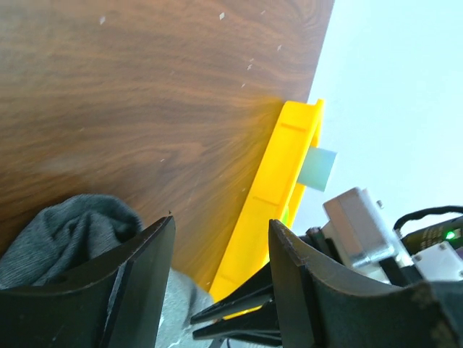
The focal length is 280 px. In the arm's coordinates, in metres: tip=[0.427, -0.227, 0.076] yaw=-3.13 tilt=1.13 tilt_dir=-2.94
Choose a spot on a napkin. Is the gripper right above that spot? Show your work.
Napkin: pixel (69, 232)
Going straight down, the gripper lands at: (125, 187)
Offset right in the image ≈ -0.043 m
Offset up in the image ≈ 0.007 m, after correcting for the viewing angle (in raw pixels, the point is below the landing spot)
Image right, in the arm's axes = (cos(yaw), sin(yaw)) = (cos(-3.13), sin(-3.13)) = (-1.000, -0.012)
Image up, in the arm's axes = (-sin(yaw), cos(yaw)) = (0.012, -1.000)
Move = offset right · image right + offset up · image up = -0.043 · (-1.000, -0.012) + 0.007 · (0.012, -1.000) = (0.043, -0.006) m
New position = tip + move = (0.427, -0.227) + (0.043, -0.006) = (0.470, -0.233) m
Distance to move = √(0.043² + (-0.006)²) = 0.043 m
Lined up (within 0.02 m)? 0.043 ≥ 0.02, so no
